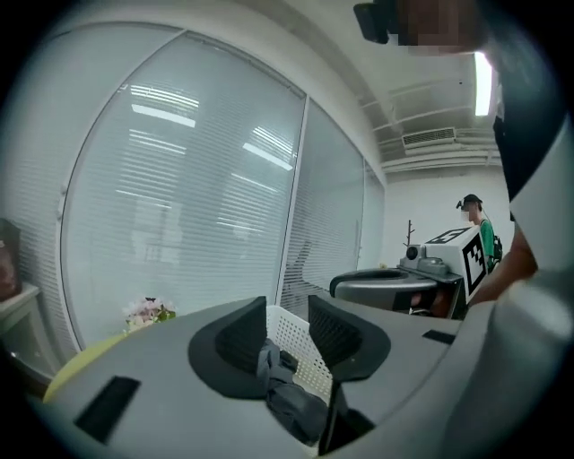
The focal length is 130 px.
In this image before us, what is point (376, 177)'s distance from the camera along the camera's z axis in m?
1.751

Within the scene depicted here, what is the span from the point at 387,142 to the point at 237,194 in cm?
276.6

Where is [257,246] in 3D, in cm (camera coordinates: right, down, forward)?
(-14.7, 7.8, 67.3)

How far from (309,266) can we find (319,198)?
0.482 meters

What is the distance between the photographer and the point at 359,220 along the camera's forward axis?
4.432ft

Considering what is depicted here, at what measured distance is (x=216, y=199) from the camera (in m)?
0.543

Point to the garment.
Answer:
(288, 394)

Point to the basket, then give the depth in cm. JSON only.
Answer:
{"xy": [300, 345], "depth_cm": 34.6}

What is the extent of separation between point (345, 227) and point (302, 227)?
545 millimetres

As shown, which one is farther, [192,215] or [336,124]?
[336,124]

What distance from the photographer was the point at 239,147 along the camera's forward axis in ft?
1.916

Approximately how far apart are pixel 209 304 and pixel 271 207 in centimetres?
56.5

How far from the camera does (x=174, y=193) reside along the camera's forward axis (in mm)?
435

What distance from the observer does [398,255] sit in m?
1.795

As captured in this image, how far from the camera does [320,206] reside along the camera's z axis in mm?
942

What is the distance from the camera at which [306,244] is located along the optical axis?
0.864 meters

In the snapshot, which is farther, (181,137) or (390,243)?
(390,243)

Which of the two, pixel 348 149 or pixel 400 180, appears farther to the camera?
pixel 400 180

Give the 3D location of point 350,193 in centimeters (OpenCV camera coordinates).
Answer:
(60.9, -36.4, 121.4)
